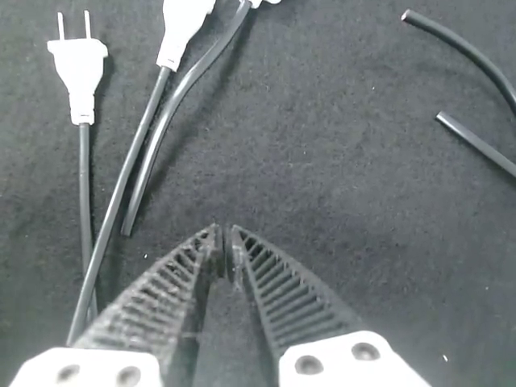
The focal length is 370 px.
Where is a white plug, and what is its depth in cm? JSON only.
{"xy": [77, 56], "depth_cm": 16.8}
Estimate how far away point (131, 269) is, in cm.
16.7
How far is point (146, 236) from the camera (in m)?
0.169
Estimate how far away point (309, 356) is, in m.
0.078
